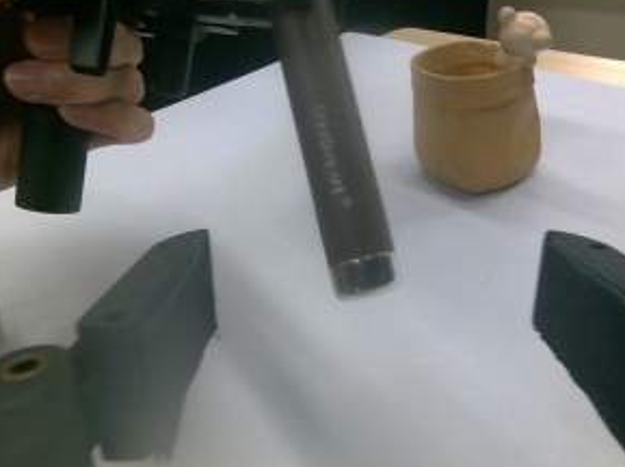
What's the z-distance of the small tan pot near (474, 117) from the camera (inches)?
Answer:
about 11.0 inches
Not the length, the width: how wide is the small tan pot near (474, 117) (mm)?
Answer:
about 76 millimetres
